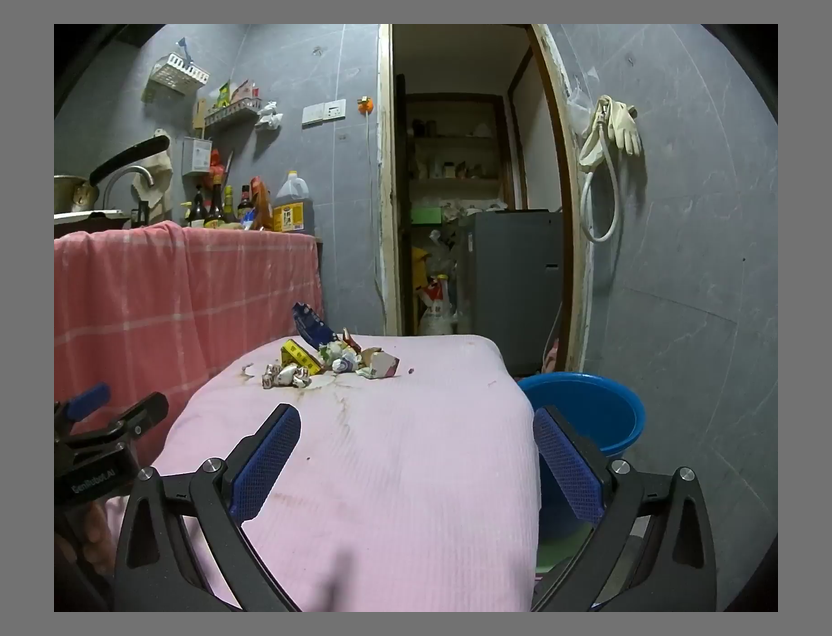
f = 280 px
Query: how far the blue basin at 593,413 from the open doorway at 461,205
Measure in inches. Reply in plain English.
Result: 77.0 inches
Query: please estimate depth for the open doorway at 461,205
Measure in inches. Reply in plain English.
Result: That's 81.3 inches.
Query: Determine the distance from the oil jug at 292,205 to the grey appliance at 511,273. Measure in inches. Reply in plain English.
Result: Straight line: 39.2 inches.
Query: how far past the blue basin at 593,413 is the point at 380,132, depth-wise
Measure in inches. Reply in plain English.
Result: Something like 12.9 inches.
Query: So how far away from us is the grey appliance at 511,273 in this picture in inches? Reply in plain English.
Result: It's about 49.6 inches away.
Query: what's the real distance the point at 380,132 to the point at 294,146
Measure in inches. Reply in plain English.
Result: Close to 13.0 inches.
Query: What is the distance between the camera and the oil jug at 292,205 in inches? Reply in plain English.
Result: About 31.4 inches from the camera.
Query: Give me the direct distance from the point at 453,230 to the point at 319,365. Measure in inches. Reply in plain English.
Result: The distance is about 63.3 inches.
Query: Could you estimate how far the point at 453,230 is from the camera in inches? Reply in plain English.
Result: Maybe 69.8 inches.
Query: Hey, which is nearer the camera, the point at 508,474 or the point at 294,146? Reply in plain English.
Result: That's the point at 508,474.
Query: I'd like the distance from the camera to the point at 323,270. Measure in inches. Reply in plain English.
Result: 36.6 inches or so.
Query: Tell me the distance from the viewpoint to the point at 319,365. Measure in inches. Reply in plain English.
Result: About 14.8 inches.
